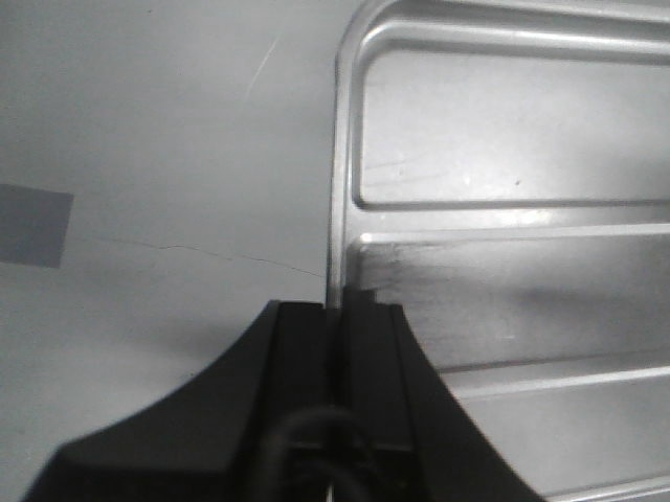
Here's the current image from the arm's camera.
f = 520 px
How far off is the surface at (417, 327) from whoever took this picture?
It's roughly 14.6 cm from the lens.

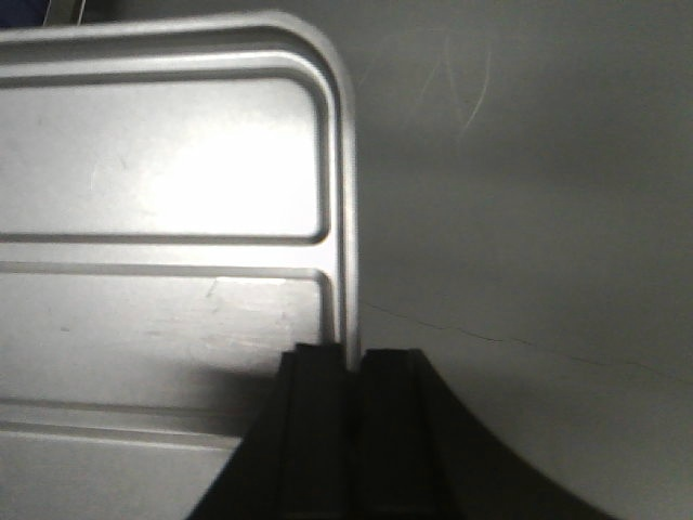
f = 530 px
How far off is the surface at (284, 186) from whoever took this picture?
It's roughly 10.9 cm from the lens.

